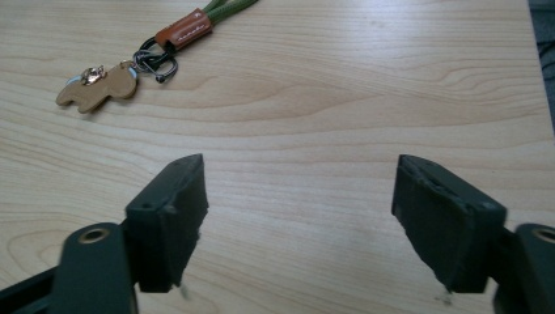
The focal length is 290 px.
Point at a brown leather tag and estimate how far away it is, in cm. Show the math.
Location: (191, 28)
Edges: (161, 45), (208, 17)
Size in pixels = sqrt((208 - 161)^2 + (45 - 17)^2) = 55 px
Actual size ≈ 3.8 cm
Distance = focal length * actual size / size in pixels = 290 * 3.8 / 55 = 20.0 cm
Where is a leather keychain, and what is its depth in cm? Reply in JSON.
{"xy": [98, 84], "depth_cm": 19.5}
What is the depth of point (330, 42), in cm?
19.5
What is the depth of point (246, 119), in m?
0.17
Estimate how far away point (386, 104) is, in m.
0.17
